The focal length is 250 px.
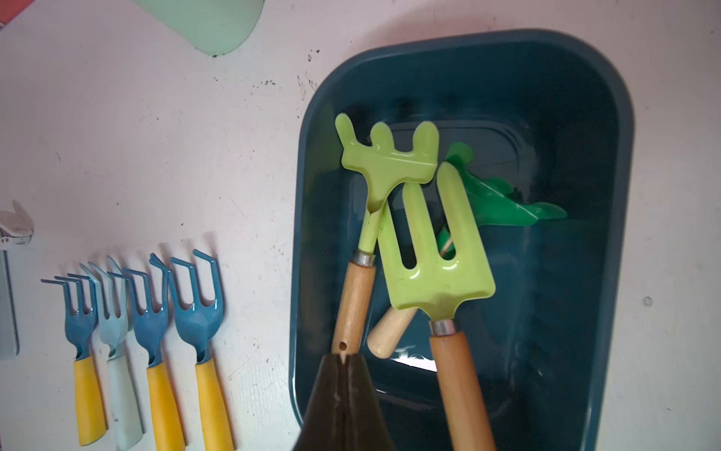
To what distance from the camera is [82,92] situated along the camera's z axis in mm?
335

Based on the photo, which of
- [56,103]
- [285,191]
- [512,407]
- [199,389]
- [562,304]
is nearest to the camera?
[562,304]

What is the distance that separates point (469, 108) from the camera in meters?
0.187

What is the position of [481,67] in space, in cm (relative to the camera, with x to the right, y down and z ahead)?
(7.9, -8.8, 15.0)

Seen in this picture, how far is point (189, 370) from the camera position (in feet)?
0.966

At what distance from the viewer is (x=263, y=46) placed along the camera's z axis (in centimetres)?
24.5

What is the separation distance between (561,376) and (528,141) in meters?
0.139

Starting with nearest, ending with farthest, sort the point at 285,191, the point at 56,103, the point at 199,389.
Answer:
the point at 285,191 → the point at 199,389 → the point at 56,103

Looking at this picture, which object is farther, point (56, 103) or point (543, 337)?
point (56, 103)

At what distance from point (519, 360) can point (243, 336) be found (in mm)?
250

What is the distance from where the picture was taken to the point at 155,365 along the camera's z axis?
11.51 inches

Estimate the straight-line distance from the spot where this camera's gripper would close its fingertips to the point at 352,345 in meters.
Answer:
0.093

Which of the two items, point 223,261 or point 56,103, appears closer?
point 223,261

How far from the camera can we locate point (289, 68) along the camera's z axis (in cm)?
23.7

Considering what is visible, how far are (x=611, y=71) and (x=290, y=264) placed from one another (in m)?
0.243

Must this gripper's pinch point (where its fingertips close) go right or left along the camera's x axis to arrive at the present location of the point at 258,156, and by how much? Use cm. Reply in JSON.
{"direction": "left", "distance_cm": 9.1}

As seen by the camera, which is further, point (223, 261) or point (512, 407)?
point (223, 261)

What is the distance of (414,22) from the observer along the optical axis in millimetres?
200

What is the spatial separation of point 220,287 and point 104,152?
238mm

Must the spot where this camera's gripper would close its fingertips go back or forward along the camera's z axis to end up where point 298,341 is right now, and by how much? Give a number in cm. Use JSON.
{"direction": "forward", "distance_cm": 8.2}

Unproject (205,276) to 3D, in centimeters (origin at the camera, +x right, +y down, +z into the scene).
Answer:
(-15.8, 5.3, 28.0)

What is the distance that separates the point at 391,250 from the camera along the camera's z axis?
17.6cm

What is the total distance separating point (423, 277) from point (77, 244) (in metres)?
0.465

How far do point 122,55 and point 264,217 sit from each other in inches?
10.73

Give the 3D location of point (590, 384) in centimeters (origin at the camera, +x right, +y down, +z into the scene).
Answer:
(11.6, 7.1, 12.1)

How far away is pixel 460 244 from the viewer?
15.7 cm

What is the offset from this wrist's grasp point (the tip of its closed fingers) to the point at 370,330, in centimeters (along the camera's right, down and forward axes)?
(1.8, 3.5, 12.3)
